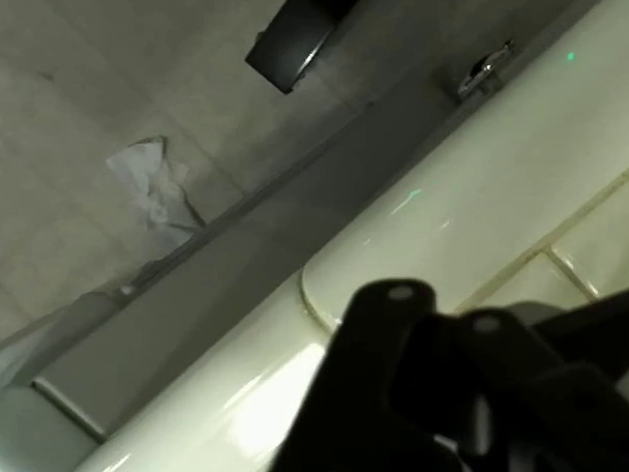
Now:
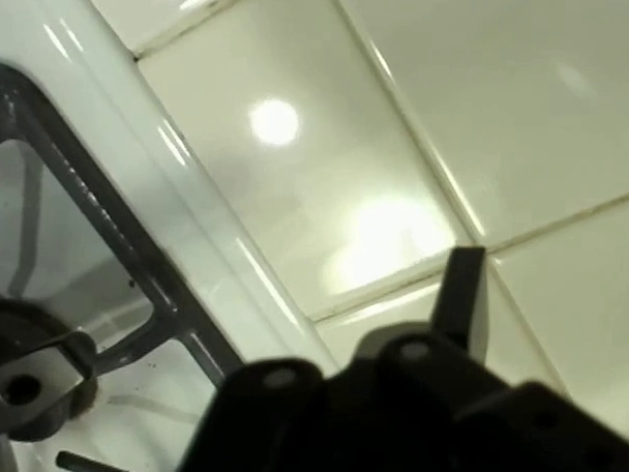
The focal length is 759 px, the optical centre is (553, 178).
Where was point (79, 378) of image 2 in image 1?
out of view
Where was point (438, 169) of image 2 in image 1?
out of view
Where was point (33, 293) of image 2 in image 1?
out of view
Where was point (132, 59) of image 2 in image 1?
out of view
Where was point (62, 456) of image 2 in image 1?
out of view
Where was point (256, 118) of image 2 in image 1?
out of view
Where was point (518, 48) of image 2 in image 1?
out of view
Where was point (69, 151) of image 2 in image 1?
out of view
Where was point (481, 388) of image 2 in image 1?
on the gripper
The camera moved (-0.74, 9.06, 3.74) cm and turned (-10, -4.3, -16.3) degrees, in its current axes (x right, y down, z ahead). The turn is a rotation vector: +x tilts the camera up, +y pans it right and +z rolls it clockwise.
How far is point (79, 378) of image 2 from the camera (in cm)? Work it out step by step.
Same point in image 1: out of view, so can't triangulate
Depth ≈ 23.3 cm
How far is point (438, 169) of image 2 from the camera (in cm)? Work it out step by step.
Same point in image 1: out of view, so can't triangulate
Depth ≈ 25.4 cm
